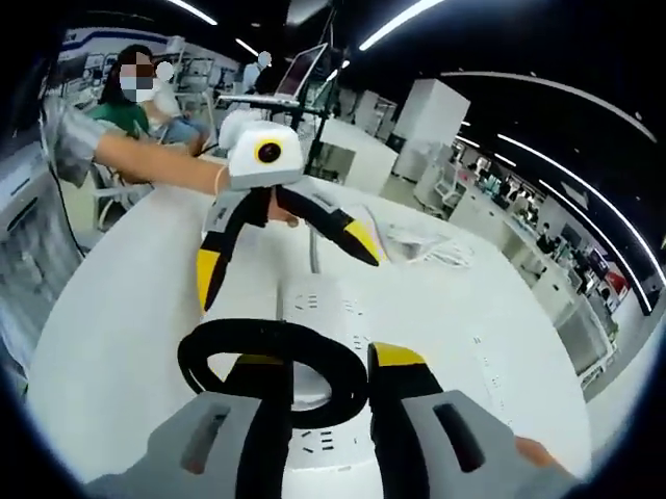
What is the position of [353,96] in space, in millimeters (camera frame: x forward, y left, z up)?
(4345, -529, 3677)

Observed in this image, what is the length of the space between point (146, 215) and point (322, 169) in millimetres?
1944

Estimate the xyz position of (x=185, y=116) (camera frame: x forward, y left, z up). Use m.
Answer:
(1.667, 1.578, 1.431)

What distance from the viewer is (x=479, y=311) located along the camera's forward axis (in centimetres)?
34.8

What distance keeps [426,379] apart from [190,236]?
313 mm

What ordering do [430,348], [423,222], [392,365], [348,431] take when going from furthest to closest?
[423,222] → [430,348] → [348,431] → [392,365]

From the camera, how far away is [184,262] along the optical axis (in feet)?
0.750

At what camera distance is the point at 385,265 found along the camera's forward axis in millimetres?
370

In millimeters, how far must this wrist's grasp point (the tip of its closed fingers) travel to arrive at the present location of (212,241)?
134

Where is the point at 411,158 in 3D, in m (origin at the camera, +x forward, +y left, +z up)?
(3.922, -1.602, 1.804)

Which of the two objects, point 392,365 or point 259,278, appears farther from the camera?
point 259,278

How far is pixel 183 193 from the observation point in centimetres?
32.8

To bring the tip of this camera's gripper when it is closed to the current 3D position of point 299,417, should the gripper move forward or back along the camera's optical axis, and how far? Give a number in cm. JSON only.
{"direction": "back", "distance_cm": 3.4}

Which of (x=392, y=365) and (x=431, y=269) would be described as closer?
(x=392, y=365)

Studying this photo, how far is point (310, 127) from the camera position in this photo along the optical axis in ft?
5.348

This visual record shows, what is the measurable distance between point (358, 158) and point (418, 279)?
1.818 meters

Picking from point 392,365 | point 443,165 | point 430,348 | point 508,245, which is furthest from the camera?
point 443,165

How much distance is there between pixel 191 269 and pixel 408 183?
4358 millimetres

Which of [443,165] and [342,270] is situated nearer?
[342,270]

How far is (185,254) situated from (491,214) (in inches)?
106.45

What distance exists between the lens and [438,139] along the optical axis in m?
3.659

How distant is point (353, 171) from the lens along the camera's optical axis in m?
2.008

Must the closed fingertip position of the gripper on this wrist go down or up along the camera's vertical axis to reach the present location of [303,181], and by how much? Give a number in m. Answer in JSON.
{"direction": "up", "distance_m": 0.133}

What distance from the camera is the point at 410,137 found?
3707 mm

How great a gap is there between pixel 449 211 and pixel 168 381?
3.286m

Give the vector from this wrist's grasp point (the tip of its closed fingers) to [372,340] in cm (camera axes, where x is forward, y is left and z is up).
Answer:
(10.6, -3.5, -5.0)

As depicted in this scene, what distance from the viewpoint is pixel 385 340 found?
0.244 meters
